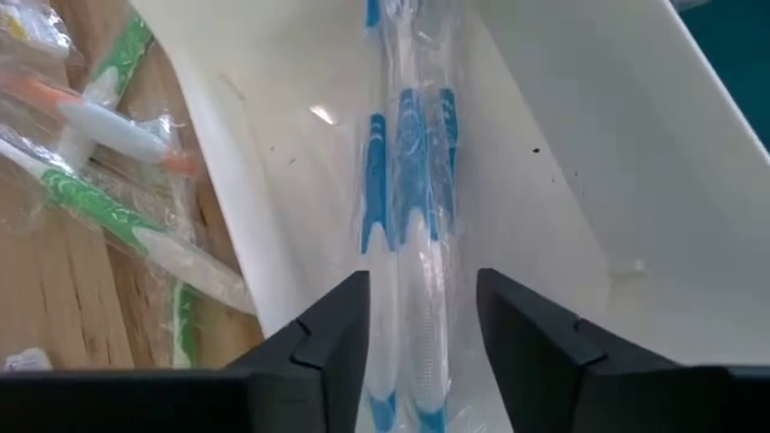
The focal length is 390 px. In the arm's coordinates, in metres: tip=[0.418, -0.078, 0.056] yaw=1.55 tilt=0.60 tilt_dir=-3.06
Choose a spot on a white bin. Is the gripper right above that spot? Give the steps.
White bin: at (586, 209)
Spot straight below the gripper: (429, 287)
Error right in the image ~ 0.070 m
Error up in the image ~ 0.034 m
Image right, in the arm's axes = (cos(yaw), sin(yaw)) = (cos(1.55), sin(1.55)) = (0.021, 1.000)
Image up, in the arm's axes = (-sin(yaw), cos(yaw)) = (-1.000, 0.021)
Move = error right * image right + error up * image up = 0.070 * (0.021, 1.000) + 0.034 * (-1.000, 0.021) = (-0.033, 0.071) m
Goal = tip + move = (0.418, -0.078) + (-0.033, 0.071) = (0.385, -0.007) m
Length of the move = sqrt((-0.033)**2 + 0.071**2) = 0.078 m
Lined up (within 0.02 m)? 0.078 >= 0.02, so no
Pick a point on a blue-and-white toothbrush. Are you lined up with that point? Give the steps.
Blue-and-white toothbrush: at (378, 251)
Spot straight below the gripper: (429, 287)
Error right in the image ~ -0.017 m
Error up in the image ~ 0.013 m
Image right, in the arm's axes = (cos(yaw), sin(yaw)) = (cos(1.55), sin(1.55)) = (0.021, 1.000)
Image up, in the arm's axes = (-sin(yaw), cos(yaw)) = (-1.000, 0.021)
Move = error right * image right + error up * image up = -0.017 * (0.021, 1.000) + 0.013 * (-1.000, 0.021) = (-0.013, -0.017) m
Goal = tip + move = (0.418, -0.078) + (-0.013, -0.017) = (0.405, -0.095) m
Length of the move = sqrt((-0.013)**2 + (-0.017)**2) = 0.021 m
Lined up (within 0.02 m)? 0.021 >= 0.02, so no
